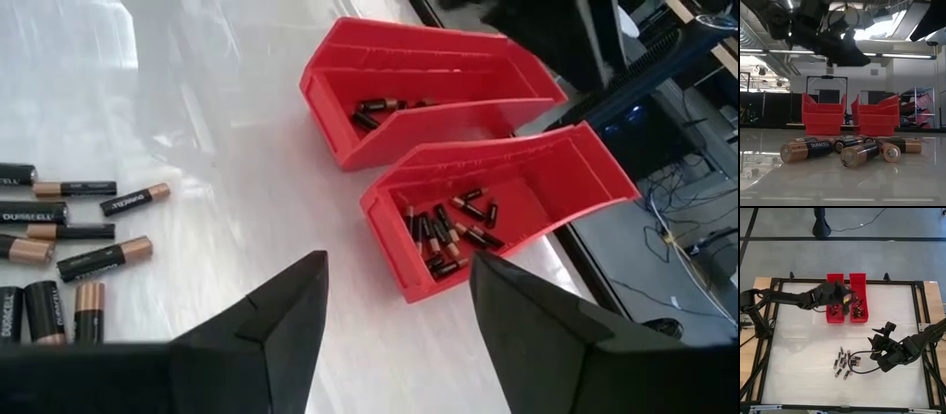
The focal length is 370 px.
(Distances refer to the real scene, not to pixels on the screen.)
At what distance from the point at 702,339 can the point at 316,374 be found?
9.405 feet

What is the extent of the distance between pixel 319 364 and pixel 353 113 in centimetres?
24.9

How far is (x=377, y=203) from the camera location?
0.996ft

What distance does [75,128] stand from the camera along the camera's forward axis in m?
0.268

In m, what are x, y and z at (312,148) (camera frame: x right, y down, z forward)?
(-0.051, -0.053, 0.361)

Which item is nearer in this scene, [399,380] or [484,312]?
[484,312]

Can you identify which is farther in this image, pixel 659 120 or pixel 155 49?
pixel 659 120

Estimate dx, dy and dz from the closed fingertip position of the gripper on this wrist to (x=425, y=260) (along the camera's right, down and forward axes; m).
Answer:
(0.044, 0.034, 0.241)

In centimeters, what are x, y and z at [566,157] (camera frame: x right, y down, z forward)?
(24.2, -5.6, 44.8)

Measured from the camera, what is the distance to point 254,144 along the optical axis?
0.332 metres

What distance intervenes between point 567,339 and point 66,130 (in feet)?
1.079

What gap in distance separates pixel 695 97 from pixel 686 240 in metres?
1.038

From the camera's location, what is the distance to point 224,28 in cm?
38.8

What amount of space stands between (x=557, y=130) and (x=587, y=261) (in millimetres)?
175

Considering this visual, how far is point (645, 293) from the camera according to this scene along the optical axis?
7.084 feet

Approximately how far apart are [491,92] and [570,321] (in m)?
0.493

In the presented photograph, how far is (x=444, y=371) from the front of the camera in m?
0.307

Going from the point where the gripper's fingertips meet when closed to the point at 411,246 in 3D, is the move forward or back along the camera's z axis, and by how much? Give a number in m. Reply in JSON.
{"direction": "forward", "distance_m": 0.179}

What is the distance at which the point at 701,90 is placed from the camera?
261.4 centimetres

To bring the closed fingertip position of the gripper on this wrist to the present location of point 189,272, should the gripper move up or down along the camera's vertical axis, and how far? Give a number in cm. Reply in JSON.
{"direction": "down", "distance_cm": 2.8}

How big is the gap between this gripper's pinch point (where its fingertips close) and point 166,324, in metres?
0.194

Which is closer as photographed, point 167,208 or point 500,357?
point 500,357

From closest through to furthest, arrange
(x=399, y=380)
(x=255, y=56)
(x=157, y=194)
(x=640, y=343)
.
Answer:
1. (x=640, y=343)
2. (x=157, y=194)
3. (x=399, y=380)
4. (x=255, y=56)

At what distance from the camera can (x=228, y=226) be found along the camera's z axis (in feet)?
0.933

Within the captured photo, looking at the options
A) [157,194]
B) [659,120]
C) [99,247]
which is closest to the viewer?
[99,247]

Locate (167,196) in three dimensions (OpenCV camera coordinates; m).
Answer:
(-0.146, -0.005, 0.274)

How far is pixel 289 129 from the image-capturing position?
0.359 metres
